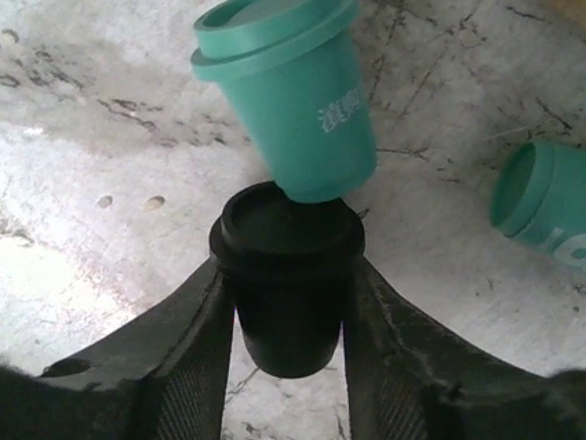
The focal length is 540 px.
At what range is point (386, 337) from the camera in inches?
3.50

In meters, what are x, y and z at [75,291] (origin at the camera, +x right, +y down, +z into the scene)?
(-0.063, 0.021, 0.156)

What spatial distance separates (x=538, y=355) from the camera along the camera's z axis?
167mm

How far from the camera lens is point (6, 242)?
15.0cm

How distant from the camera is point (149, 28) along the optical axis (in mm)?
128

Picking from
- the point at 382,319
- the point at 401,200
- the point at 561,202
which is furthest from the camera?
the point at 401,200

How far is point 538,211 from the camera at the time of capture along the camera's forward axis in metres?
0.122

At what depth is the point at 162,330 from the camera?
9.1cm

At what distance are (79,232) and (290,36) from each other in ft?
0.281

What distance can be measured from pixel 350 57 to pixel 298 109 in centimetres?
1.5

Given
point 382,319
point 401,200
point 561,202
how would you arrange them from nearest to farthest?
point 382,319
point 561,202
point 401,200

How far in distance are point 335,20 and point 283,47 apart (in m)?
0.011

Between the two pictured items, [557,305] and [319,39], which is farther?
[557,305]

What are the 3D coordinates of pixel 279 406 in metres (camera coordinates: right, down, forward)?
(-0.004, 0.059, 0.173)

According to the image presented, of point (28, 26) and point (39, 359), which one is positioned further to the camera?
point (39, 359)

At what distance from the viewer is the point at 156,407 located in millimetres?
65

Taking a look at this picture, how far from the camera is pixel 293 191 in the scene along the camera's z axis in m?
0.122

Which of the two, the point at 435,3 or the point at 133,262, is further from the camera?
the point at 133,262

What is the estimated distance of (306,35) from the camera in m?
0.097

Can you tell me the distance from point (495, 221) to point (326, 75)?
60mm

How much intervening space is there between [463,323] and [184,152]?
0.313ft

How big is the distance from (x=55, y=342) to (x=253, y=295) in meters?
0.077

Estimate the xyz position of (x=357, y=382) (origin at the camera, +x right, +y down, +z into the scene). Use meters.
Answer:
(0.014, 0.034, 0.115)
